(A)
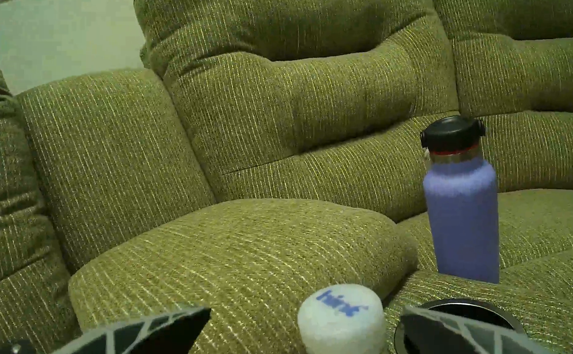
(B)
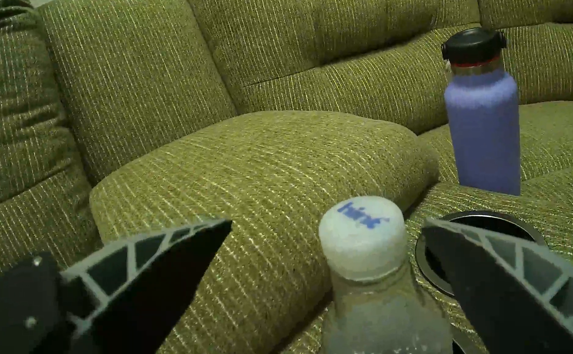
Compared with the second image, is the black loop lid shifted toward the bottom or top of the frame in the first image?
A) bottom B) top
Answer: A
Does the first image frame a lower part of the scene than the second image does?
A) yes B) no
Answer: B
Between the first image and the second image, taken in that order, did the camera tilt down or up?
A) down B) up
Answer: A
